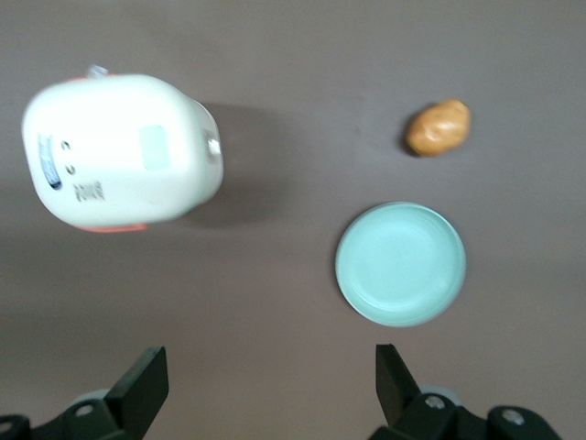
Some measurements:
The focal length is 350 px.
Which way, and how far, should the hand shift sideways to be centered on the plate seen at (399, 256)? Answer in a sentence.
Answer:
It's 170 mm to the right.
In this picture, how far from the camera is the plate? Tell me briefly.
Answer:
Roughly 560 mm from the viewpoint.
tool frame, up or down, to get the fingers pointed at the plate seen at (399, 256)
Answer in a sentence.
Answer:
The gripper should go down.
